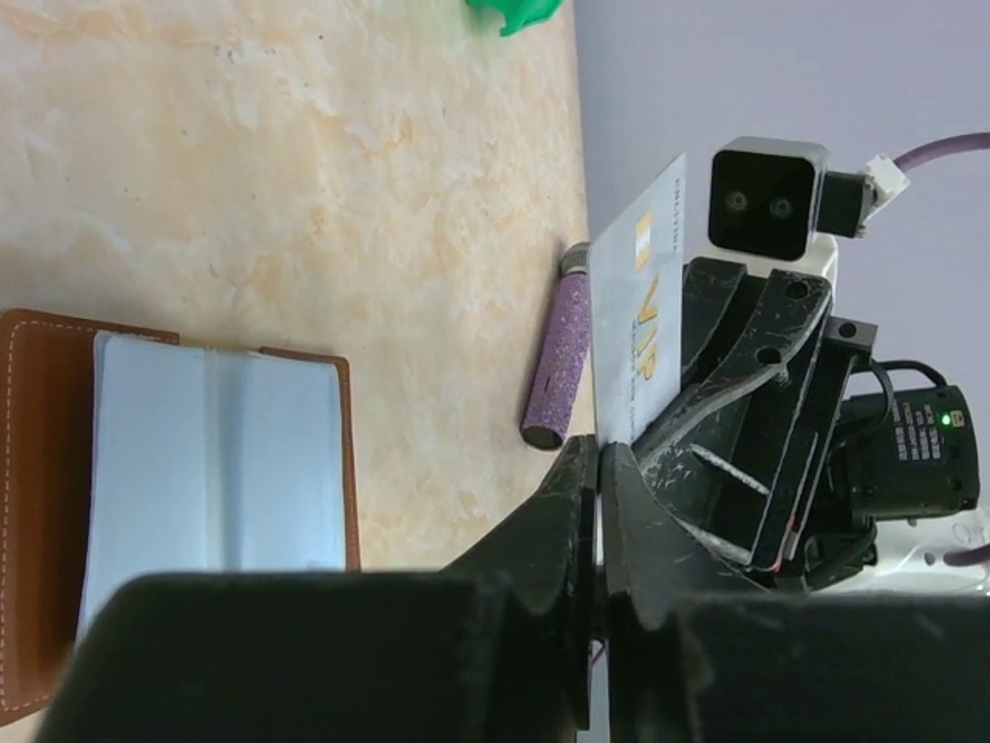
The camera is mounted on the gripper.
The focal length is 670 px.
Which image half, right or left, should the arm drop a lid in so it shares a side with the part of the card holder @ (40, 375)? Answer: left
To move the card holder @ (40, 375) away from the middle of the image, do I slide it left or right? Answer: left
